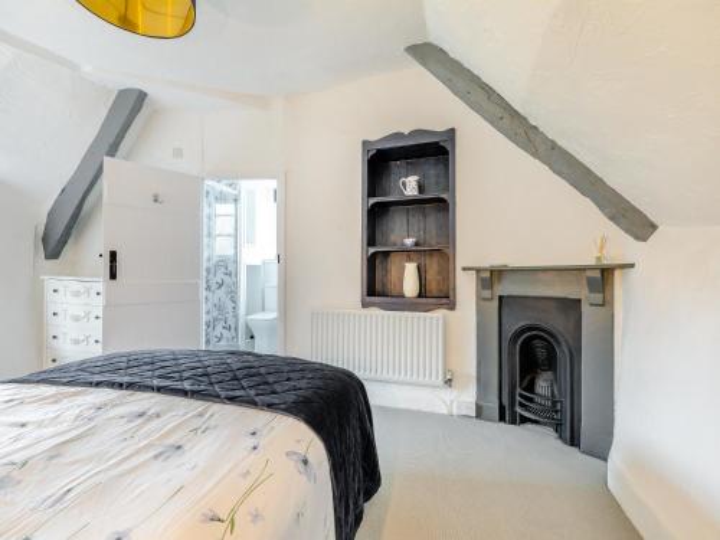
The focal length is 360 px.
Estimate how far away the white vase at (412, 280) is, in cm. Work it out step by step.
Edges: (411, 262), (411, 298)
Actual size ≈ 28.8 cm
Apparent size = 298 - 262 = 36 px
Distance from the camera = focal length × actual size / apparent size = 360 × 28.8 / 36 = 288.0 cm
